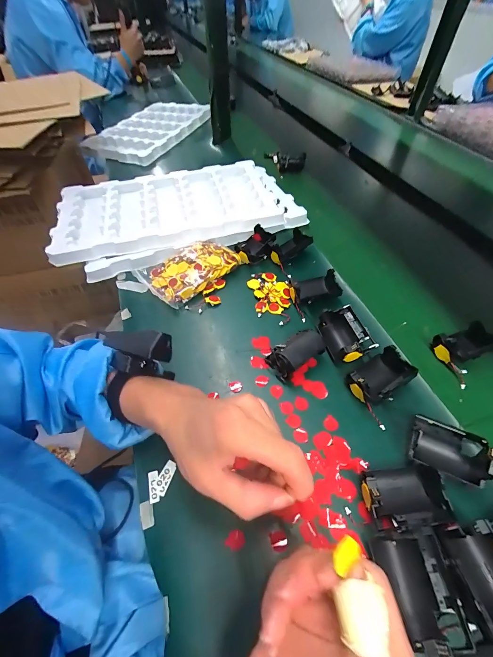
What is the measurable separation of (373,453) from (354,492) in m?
0.048

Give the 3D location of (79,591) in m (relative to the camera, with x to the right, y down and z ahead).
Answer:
(-0.165, 0.261, 0.284)

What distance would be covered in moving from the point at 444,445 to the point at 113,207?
0.671 meters

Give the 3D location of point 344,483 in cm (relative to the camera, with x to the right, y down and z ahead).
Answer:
(10.2, 16.2, 29.9)

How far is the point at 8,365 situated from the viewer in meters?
0.294

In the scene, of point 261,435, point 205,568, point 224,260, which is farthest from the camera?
point 224,260

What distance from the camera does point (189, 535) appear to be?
0.282 m

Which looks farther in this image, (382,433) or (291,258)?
(291,258)

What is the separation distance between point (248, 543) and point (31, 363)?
0.292 metres

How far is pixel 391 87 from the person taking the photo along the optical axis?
1.067 m

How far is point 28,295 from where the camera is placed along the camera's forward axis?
895mm

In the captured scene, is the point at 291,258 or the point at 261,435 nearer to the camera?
the point at 261,435

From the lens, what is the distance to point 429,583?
23.9 centimetres

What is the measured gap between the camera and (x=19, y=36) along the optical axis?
4.481ft

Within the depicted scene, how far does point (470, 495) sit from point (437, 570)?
0.086 metres

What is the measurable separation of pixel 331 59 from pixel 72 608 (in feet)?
6.501

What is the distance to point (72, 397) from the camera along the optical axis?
0.302 meters

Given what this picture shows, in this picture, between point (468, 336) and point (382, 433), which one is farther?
point (468, 336)

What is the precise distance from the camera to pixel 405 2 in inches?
47.31

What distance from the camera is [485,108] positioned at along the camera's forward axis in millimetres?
916

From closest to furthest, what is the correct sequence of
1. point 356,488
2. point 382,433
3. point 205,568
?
point 205,568 → point 356,488 → point 382,433

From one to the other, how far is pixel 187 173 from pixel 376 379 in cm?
58.5

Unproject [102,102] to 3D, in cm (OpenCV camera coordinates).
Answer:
(-58.2, -91.8, 116.3)
